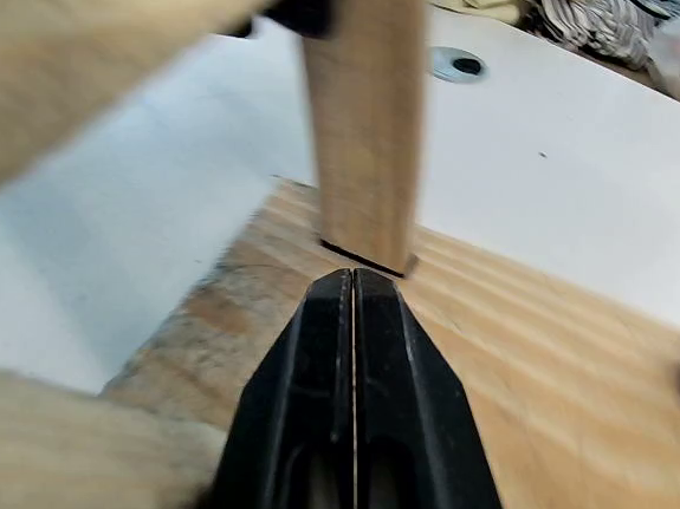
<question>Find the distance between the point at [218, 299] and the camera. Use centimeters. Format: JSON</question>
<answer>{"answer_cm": 15.9}</answer>
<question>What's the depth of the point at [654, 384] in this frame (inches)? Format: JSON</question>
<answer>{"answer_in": 5.4}</answer>
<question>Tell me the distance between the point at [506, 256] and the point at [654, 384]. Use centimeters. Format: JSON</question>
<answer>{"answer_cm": 7.8}</answer>
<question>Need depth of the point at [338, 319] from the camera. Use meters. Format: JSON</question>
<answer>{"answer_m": 0.070}</answer>
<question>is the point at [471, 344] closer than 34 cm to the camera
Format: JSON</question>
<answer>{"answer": true}</answer>
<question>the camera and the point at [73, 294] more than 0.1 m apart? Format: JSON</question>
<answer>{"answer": true}</answer>
